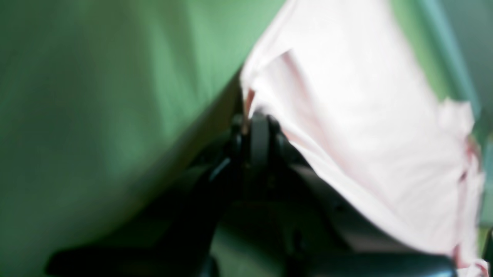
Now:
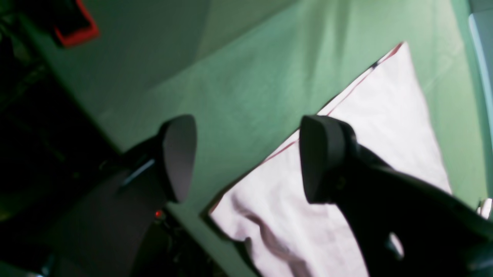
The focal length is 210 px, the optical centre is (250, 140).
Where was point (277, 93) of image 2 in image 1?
[105, 158]
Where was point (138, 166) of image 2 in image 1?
on the gripper
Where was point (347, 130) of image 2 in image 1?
on the gripper
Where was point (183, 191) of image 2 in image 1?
on the gripper
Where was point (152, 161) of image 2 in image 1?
on the gripper
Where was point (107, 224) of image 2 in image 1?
on the gripper
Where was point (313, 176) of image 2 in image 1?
on the gripper
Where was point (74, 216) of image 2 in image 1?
on the gripper
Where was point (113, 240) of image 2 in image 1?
on the gripper
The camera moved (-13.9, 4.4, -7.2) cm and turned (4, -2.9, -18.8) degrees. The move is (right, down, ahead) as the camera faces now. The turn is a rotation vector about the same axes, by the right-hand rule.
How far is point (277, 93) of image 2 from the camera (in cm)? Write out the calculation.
In image 1: (105, 158)
Lens distortion: small
Without the rotation = (105, 158) rotated by (-4, 2.9, 18.8) degrees = (119, 127)
Parallax in x = 119 - 277 = -158 px
Pixels from centre = 119 - 250 = -131 px
Depth = (focal length × move right - pixels from centre × move ahead) / parallax = (210 × (-13.9) - (-131) × (-7.2)) / (-158) = (-2919 - 943.2) / (-158) = -3862.2 / (-158) = 24.4 cm
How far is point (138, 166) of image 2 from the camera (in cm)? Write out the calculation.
In image 1: it moves with the camera, so can't triangulate
Estimated depth ≈ 7.2 cm
